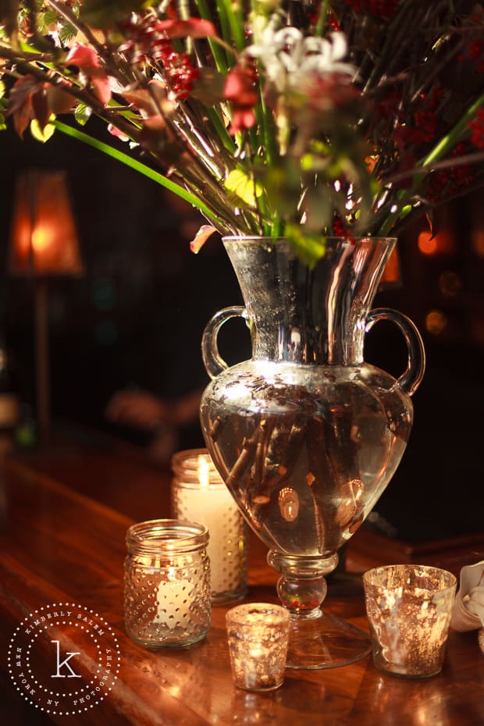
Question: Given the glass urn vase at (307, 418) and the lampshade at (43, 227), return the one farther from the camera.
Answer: The lampshade.

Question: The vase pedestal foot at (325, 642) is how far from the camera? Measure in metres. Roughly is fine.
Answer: 1.3 metres.

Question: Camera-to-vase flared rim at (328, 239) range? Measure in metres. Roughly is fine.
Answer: 1.2 metres.

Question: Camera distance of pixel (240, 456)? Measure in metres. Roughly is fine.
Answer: 1.2 metres.

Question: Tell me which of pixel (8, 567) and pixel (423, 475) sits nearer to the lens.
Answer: Pixel (8, 567).

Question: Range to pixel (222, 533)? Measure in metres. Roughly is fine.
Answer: 1.4 metres.

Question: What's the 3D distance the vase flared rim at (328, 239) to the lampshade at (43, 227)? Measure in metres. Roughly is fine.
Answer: 1.3 metres.

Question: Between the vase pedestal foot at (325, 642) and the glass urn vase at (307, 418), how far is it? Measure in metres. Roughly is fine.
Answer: 0.2 metres.

